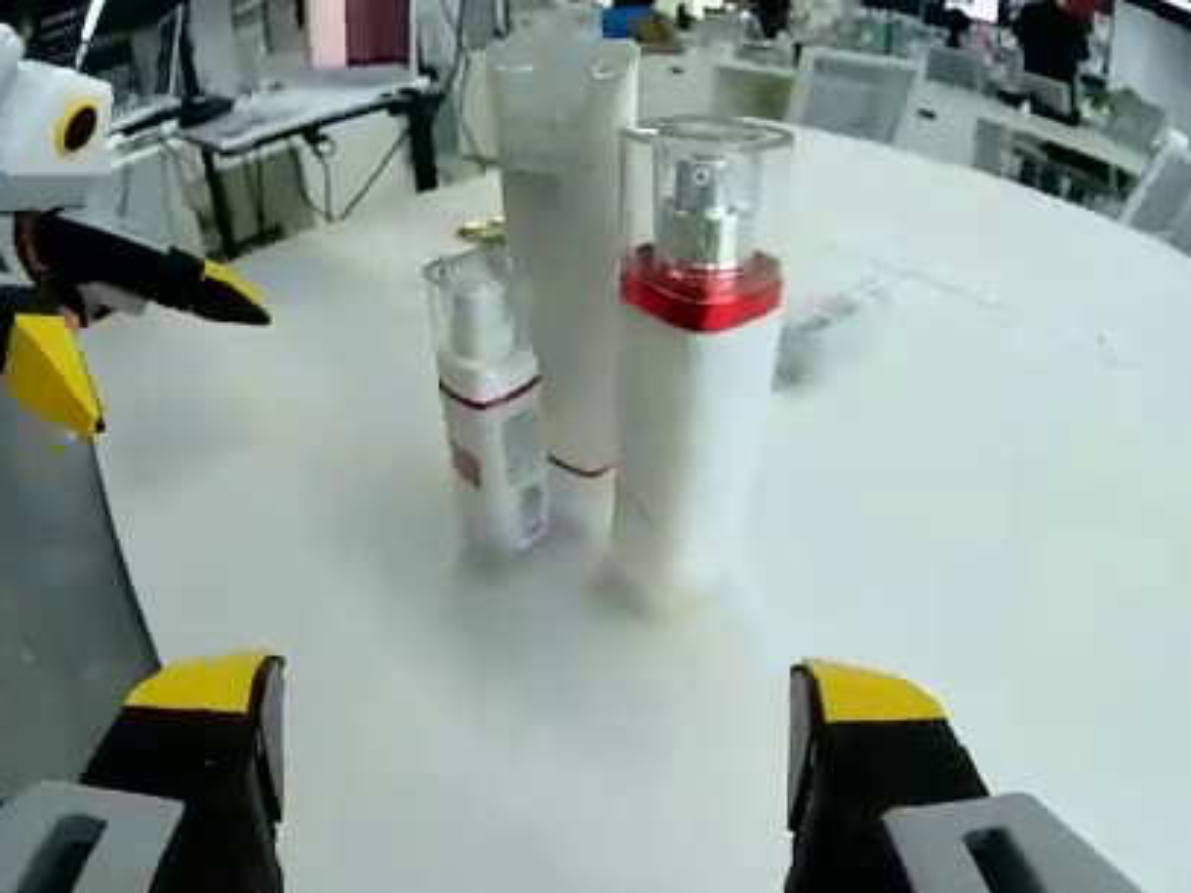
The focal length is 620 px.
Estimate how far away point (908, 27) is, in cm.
359.9
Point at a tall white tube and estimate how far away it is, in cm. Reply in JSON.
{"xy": [560, 86], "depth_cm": 17.2}
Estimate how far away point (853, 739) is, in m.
0.072
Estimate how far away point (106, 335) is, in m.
0.478
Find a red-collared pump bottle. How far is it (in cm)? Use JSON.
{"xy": [703, 177], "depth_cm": 14.0}
